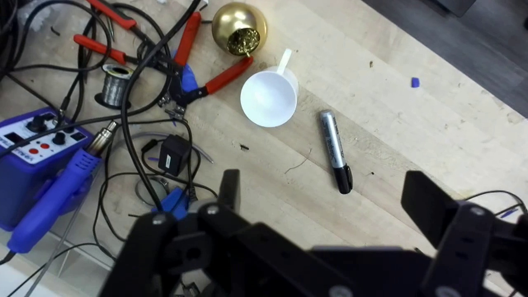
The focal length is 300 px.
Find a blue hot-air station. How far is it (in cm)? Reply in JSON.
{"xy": [37, 157], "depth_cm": 45.1}
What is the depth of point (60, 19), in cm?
47.3
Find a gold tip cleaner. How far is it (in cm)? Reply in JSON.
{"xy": [239, 25], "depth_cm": 37.6}
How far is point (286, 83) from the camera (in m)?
0.374
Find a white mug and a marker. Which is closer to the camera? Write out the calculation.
White mug: pixel (268, 99), depth: about 38.8 cm
Marker: pixel (333, 144), depth: about 45.5 cm
Compare the depths: 38.8 < 45.5
Closer to the camera: white mug
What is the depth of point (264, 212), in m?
0.553
